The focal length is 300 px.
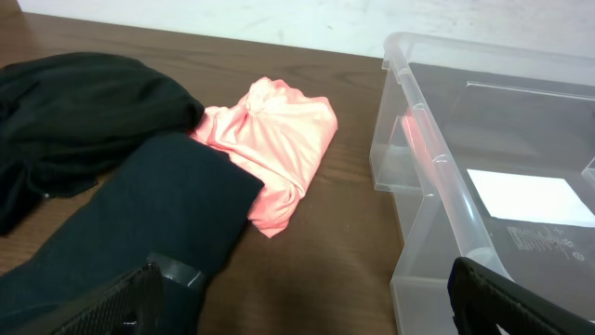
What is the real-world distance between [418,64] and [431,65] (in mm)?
14

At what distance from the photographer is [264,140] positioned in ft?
0.996

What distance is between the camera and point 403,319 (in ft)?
0.734

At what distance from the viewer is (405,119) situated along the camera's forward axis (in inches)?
8.50

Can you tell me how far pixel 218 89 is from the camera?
0.435m

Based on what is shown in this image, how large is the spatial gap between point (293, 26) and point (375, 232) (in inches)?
17.19

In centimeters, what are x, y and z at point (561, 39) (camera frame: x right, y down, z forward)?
(48.4, -23.6, 55.0)

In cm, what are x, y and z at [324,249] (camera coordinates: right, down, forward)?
(2.2, 7.1, 26.3)

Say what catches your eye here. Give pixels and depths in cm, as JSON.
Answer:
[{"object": "dark folded garment", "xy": [139, 223], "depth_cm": 21.8}]

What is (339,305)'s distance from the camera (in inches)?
9.02

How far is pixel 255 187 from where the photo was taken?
25.4cm

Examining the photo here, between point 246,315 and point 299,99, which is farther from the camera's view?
point 299,99

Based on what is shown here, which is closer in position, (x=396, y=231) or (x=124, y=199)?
(x=124, y=199)

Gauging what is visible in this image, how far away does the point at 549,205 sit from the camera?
32.5 centimetres

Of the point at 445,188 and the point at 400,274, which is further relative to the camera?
the point at 400,274

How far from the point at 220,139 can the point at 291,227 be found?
109mm

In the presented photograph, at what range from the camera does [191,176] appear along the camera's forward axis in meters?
0.242
